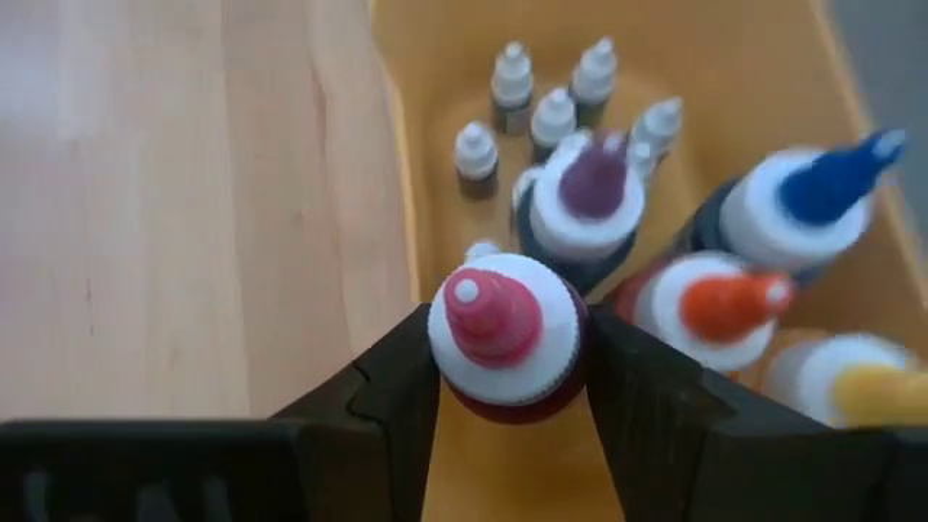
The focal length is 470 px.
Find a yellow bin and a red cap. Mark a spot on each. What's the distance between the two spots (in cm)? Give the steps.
Yellow bin: at (743, 55), depth ≈ 17.1 cm
Red cap: at (490, 305), depth ≈ 7.5 cm
Offset across the image ≈ 12.8 cm
Depth offset = 17.1 - 7.5 = 9.6 cm
Distance = √(offset across the image² + depth offset²) = √(12.8² + 9.6²) = 16.0 cm
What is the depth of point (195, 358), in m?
0.211
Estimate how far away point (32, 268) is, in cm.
22.9
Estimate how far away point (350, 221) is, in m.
0.223
